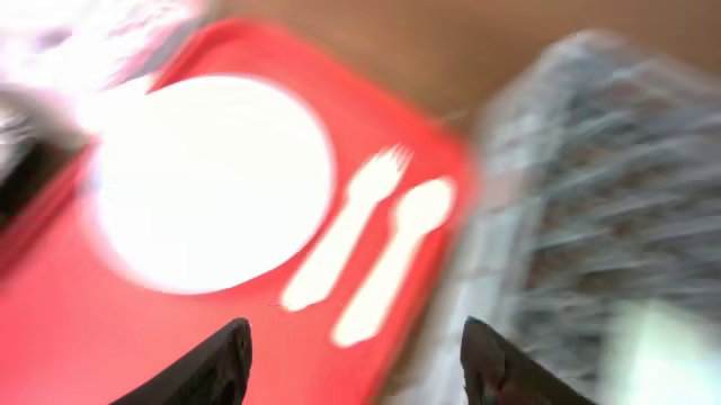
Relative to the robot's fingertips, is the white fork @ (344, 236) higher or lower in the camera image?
Higher
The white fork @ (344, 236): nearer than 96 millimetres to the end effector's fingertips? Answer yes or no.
No
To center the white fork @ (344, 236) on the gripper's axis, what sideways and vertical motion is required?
Left 13 millimetres / down 92 millimetres
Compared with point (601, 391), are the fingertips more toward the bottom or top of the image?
Top
